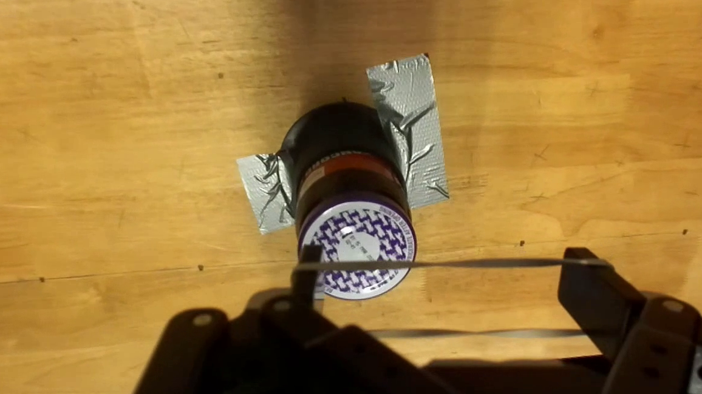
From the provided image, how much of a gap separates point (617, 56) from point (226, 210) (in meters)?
0.334

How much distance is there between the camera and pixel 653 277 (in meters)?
0.437

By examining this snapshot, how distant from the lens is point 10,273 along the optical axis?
387mm

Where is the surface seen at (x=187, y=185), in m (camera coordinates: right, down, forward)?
(-0.132, -0.010, 0.363)

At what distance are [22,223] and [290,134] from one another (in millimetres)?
232

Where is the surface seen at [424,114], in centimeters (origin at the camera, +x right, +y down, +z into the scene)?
(5.8, -6.5, 35.0)

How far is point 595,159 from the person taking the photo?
0.378 metres

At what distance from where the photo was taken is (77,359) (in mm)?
431

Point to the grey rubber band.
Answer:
(485,263)

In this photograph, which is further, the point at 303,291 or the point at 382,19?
the point at 382,19

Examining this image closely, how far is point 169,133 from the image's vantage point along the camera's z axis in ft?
1.127

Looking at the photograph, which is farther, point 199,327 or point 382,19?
point 382,19

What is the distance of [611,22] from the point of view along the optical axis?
0.329m

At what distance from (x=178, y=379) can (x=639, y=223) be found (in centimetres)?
44.0

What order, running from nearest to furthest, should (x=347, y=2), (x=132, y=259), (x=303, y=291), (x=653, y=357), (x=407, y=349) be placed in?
(x=653, y=357) < (x=303, y=291) < (x=347, y=2) < (x=132, y=259) < (x=407, y=349)

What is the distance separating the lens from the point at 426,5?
12.43 inches

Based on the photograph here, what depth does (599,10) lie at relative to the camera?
12.79 inches

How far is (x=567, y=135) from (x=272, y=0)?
254 millimetres
